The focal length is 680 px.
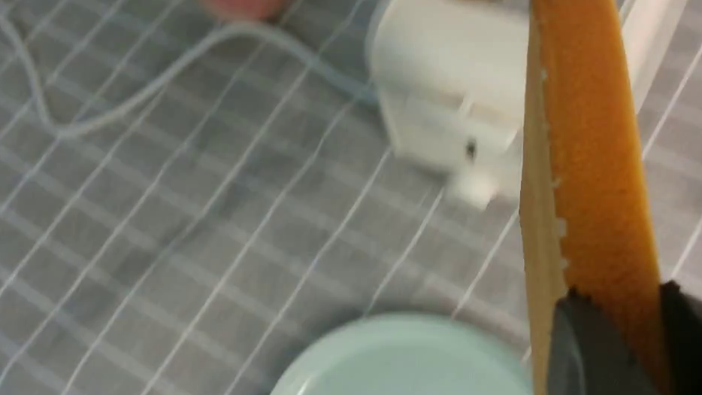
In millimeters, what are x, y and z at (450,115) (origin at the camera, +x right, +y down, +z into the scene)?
(48, -39, 326)

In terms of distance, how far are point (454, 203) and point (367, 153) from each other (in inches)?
2.89

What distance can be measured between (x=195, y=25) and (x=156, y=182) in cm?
14.3

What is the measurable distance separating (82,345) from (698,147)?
43.4cm

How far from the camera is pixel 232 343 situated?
0.457m

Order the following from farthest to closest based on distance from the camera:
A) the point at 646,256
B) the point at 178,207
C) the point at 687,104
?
the point at 178,207 → the point at 687,104 → the point at 646,256

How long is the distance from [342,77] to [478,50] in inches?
8.13

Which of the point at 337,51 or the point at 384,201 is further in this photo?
the point at 337,51

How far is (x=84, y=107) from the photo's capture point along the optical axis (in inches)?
21.90

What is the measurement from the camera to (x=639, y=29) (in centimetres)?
31.1

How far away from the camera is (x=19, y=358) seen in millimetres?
486

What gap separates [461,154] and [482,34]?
0.086m

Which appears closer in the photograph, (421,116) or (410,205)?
(421,116)

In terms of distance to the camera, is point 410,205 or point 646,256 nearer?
point 646,256

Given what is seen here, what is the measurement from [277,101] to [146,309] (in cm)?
17.8

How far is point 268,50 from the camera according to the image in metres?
0.540

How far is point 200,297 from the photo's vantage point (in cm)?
47.2

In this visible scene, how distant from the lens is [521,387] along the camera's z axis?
40.5 cm

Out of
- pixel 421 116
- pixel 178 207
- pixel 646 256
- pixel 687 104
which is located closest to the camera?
pixel 646 256

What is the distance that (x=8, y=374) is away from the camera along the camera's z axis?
48.4cm

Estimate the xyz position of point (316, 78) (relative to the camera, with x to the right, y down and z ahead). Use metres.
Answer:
(-0.027, -0.091, 0.520)

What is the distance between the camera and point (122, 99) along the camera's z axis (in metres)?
0.551

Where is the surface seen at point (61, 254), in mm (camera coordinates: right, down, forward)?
(-214, 42, 510)
